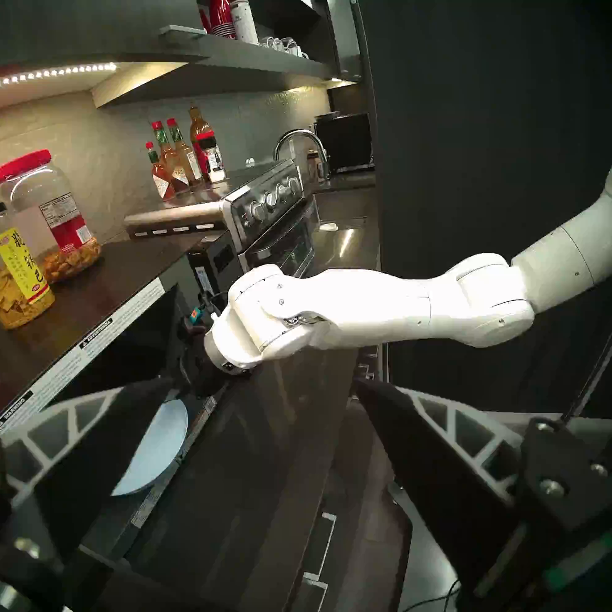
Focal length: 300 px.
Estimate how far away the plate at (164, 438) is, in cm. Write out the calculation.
Actual size ≈ 14.3 cm
Edges: (134, 492), (183, 402)
Size in pixels = √((183 - 134)² + (492 - 402)²) = 102 px
Distance = focal length · actual size / size in pixels = 300 · 14.3 / 102 = 42.1 cm
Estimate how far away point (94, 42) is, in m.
0.31
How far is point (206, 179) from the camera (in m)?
0.78
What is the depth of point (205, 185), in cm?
74.8
